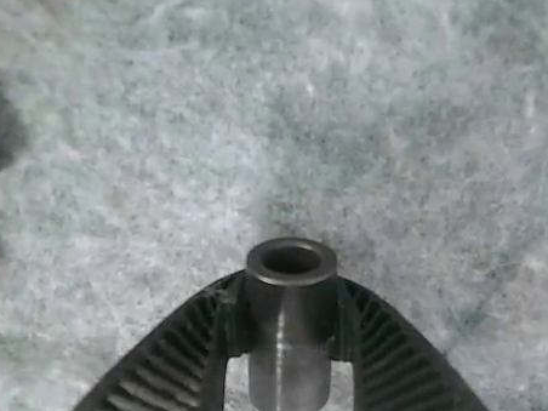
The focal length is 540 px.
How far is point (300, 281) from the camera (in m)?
0.107
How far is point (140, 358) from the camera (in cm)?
9.5
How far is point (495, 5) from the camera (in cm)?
11.9
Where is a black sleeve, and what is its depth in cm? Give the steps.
Position in the image: (287, 354)
Edges: (255, 328), (336, 328)
Apparent span = 336 − 255 = 81 px
True span ≈ 1.7 cm
Depth = focal length × true span ÷ apparent span = 540 × 1.7 ÷ 81 = 11.3 cm
